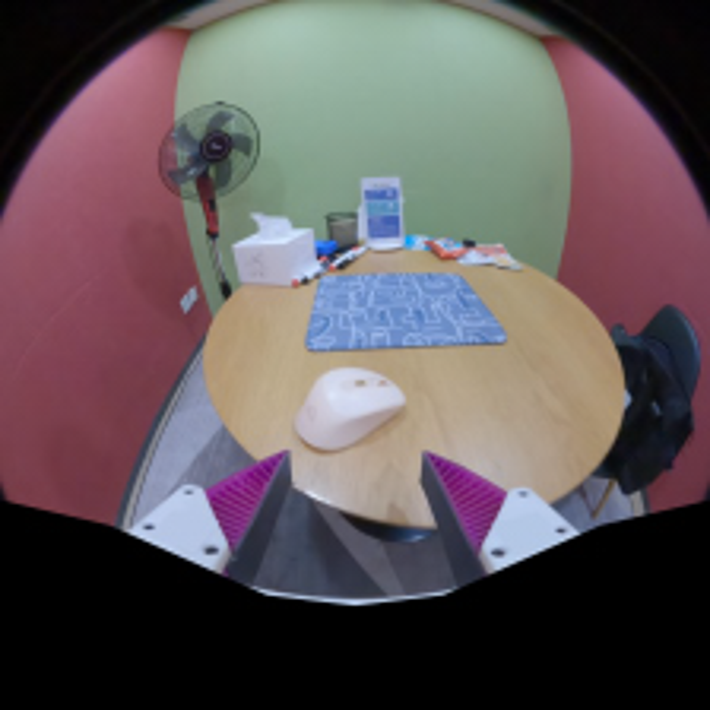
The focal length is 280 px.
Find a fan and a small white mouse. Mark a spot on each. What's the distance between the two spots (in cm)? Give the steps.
Fan: at (213, 150), depth ≈ 69.6 cm
Small white mouse: at (343, 404), depth ≈ 24.8 cm
Offset in the image plane ≈ 93.9 cm
Depth offset = 69.6 − 24.8 = 44.8 cm
Distance = √(offset in the image plane² + depth offset²) = √(93.9² + 44.8²) = 104.0 cm
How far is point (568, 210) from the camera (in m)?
1.19
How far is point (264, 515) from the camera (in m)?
0.10
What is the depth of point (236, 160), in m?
0.83
